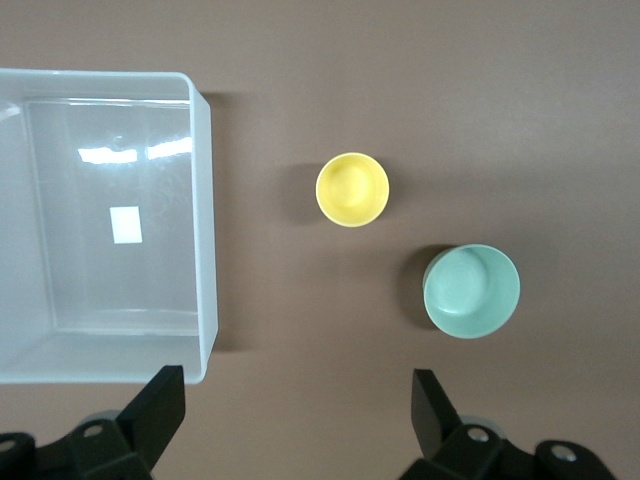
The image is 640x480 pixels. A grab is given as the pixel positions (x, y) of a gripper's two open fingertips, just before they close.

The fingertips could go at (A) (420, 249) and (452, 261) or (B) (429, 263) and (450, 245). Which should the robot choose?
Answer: A

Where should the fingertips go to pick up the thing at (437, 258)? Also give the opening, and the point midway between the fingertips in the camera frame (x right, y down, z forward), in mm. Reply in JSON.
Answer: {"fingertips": [[408, 257], [452, 265]], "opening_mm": 60, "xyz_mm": [139, 22, 500]}

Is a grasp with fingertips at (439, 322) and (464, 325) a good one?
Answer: No

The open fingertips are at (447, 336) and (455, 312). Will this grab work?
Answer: Yes

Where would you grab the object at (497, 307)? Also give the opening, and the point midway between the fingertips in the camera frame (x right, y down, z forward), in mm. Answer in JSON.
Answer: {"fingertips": [[479, 281], [516, 249]], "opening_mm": 61, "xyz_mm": [225, 27, 498]}

